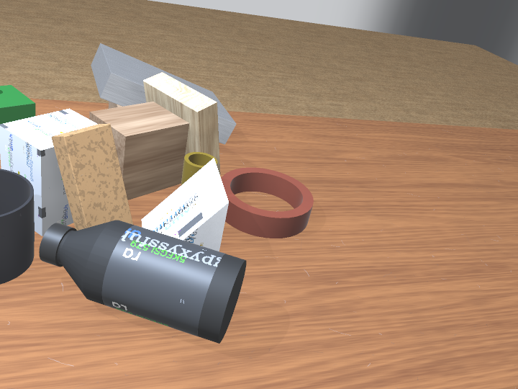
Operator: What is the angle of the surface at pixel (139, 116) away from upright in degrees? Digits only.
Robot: 90
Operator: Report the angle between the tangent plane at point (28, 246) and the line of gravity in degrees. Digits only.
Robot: 1
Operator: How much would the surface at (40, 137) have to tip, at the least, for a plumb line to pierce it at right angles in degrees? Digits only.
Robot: 0
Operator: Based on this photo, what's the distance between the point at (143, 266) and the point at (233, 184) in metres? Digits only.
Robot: 0.212
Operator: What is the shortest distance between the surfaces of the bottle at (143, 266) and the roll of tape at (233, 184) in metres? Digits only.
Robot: 0.101
